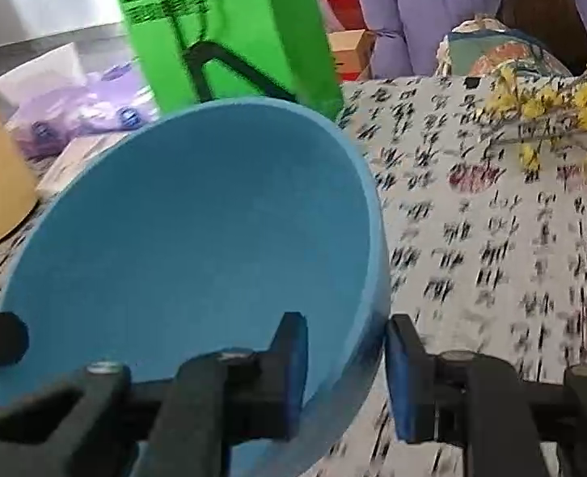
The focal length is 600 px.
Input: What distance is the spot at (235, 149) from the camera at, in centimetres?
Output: Looks like 20.7 centimetres.
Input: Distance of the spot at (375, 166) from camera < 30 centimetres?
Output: No.
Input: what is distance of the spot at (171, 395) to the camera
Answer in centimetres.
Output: Around 8.4 centimetres.
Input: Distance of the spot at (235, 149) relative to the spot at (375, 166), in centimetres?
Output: Looks like 35.9 centimetres.
